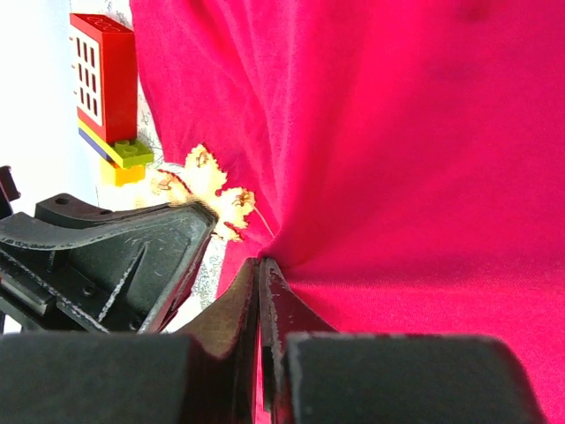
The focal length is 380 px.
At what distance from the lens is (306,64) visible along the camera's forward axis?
149 mm

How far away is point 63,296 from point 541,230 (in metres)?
0.21

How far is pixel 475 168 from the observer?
13.9cm

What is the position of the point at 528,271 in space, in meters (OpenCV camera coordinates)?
(0.087, 0.021, 0.139)

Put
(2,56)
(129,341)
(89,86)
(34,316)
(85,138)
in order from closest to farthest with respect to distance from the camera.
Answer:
(129,341), (34,316), (89,86), (85,138), (2,56)

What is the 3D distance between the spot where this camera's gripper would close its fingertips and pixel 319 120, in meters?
0.06

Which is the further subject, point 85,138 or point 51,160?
point 51,160

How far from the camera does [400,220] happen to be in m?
0.15

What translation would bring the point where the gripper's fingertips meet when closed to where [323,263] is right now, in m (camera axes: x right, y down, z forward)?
(0.026, 0.001, 0.011)

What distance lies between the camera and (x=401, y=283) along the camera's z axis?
15.6 centimetres

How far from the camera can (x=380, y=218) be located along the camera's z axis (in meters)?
0.15

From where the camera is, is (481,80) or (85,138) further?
(85,138)

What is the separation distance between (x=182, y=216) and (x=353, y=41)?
99mm

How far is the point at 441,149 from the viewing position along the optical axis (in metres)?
0.14

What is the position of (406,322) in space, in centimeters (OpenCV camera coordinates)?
(5.1, 4.6, 16.1)

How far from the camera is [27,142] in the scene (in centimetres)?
49.3

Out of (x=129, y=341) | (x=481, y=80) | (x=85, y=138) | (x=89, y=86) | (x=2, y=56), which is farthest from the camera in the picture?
(x=2, y=56)

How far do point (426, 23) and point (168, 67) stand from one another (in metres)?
0.18

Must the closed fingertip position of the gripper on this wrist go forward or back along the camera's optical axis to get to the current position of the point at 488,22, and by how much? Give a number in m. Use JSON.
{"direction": "back", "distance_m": 0.022}

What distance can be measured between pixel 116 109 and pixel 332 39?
0.25 metres

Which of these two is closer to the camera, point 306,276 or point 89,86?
point 306,276

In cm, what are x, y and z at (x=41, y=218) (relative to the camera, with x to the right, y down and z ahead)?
(-13.9, 0.4, 21.1)

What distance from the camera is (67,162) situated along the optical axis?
542 mm

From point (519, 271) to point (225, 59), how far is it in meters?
0.19

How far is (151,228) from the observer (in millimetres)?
172

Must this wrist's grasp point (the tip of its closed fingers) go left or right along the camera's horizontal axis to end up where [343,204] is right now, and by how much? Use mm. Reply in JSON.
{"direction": "right", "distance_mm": 33}

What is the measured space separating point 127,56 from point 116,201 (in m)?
0.19
